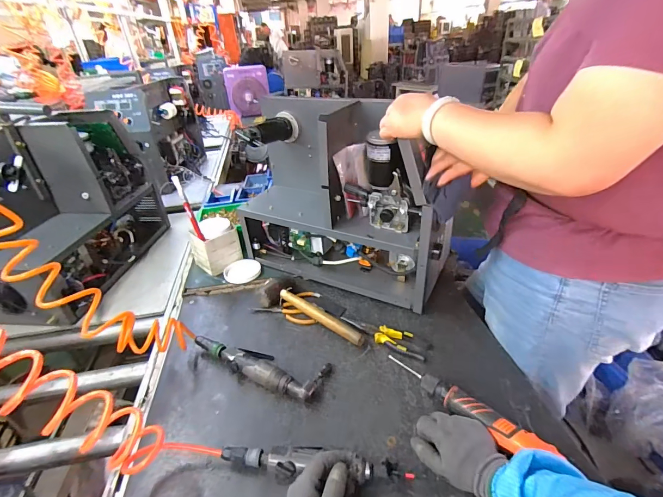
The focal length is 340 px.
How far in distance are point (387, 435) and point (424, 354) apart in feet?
0.599

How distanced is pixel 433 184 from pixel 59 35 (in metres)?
2.639

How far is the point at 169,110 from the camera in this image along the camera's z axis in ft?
5.375

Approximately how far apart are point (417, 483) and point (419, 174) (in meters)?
0.500

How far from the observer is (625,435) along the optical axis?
1.051 m

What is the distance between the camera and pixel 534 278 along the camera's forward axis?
598 mm

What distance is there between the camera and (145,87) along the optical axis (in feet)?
4.996

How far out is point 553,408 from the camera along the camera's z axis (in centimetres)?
69.3

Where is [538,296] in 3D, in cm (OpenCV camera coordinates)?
(36.0, 8.4, 59.6)

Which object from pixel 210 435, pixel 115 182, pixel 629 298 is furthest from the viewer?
pixel 115 182

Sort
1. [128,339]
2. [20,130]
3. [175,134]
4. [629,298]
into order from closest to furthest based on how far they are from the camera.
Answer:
[629,298] → [128,339] → [20,130] → [175,134]

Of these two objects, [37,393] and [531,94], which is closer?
[531,94]

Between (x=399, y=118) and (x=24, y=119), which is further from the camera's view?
(x=24, y=119)

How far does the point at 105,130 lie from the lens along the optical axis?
3.338ft

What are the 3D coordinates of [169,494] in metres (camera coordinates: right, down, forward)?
(-0.245, 0.371, 0.517)

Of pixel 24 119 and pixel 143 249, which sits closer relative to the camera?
pixel 24 119

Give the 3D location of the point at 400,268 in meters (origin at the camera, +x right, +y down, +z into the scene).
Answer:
(0.174, 0.050, 0.869)

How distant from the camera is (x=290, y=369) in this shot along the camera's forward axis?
2.255 feet

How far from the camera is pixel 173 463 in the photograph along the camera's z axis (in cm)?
55.5

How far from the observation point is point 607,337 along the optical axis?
0.559m

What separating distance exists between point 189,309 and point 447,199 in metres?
0.675

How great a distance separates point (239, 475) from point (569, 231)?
64.2 cm

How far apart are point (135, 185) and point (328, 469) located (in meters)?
1.066
